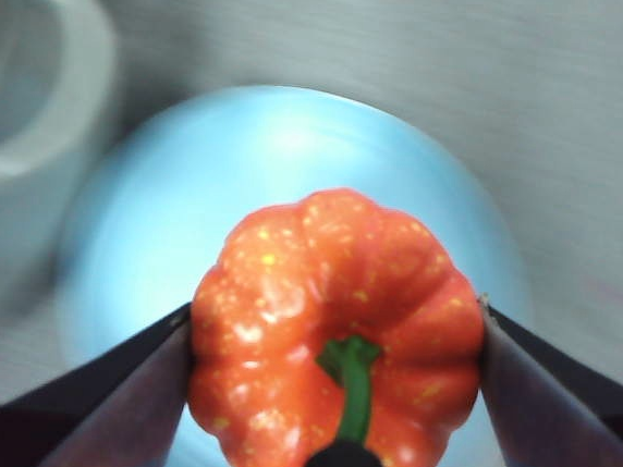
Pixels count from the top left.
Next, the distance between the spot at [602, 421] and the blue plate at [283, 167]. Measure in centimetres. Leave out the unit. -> 20.4
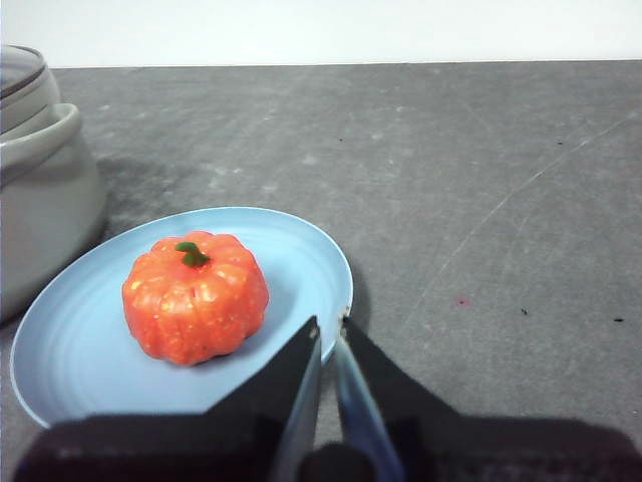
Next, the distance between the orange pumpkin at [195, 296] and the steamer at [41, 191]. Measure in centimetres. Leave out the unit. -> 13.2
